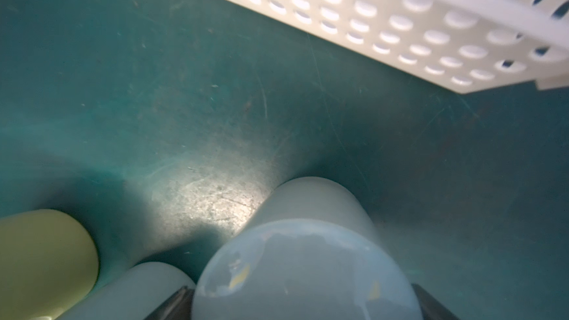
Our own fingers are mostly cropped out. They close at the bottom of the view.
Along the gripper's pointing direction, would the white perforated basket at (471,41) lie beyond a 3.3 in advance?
no
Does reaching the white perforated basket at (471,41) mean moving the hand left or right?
right
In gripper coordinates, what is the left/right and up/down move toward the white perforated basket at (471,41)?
2.8 in to the right, 3.8 in up
